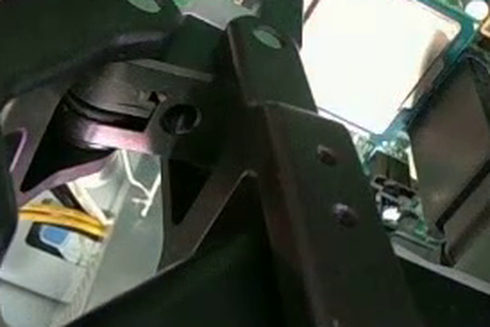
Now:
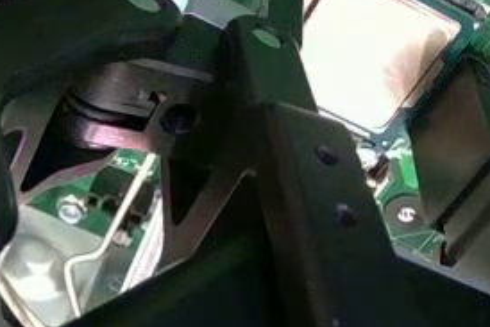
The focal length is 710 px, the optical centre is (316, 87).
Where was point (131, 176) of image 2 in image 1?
hidden
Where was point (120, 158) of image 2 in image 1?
hidden
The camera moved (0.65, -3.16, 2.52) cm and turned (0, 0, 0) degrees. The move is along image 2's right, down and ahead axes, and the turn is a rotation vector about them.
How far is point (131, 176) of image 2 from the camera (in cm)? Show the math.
Same point in image 1: hidden, so can't triangulate
Estimated depth ≈ 18.0 cm
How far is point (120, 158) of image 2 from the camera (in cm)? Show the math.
Same point in image 1: hidden, so can't triangulate
Estimated depth ≈ 17.9 cm
